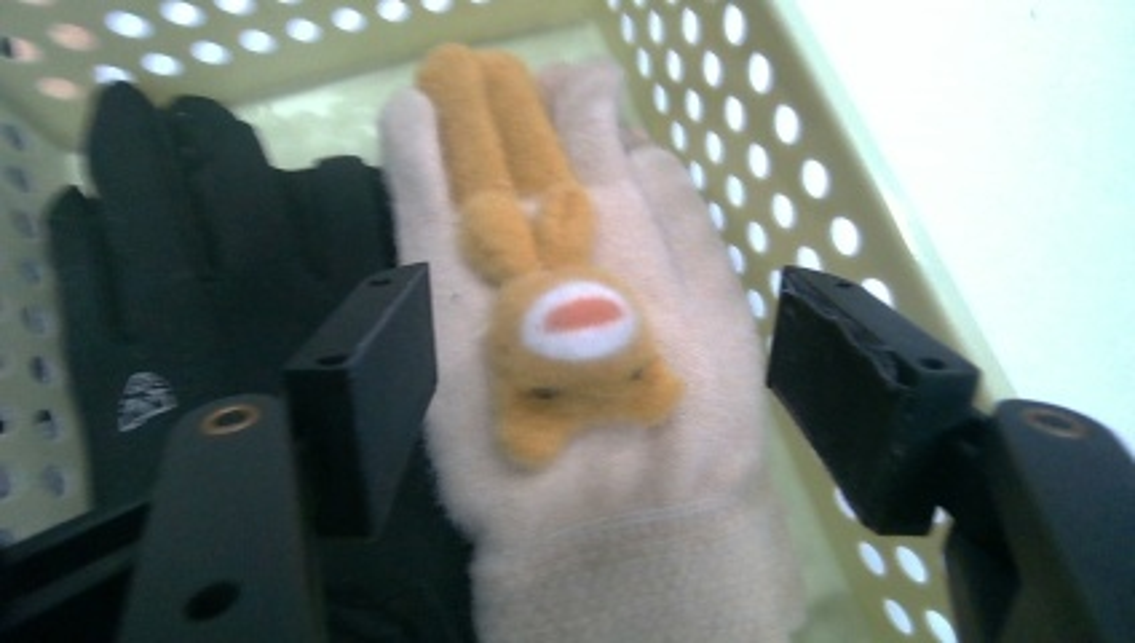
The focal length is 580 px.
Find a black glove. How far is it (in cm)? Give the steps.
Pixel: (218, 247)
Endpoints: (62, 302), (392, 251)
Apparent size = sqrt((392 - 62)**2 + (302 - 251)**2) = 334 px
True size ~ 9.1 cm
Depth = focal length * true size / apparent size = 580 * 9.1 / 334 = 15.8 cm
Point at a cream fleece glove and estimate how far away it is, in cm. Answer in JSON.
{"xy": [633, 542], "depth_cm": 13.4}
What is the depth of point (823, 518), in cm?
16.9
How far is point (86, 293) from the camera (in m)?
0.16
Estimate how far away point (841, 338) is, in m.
0.09
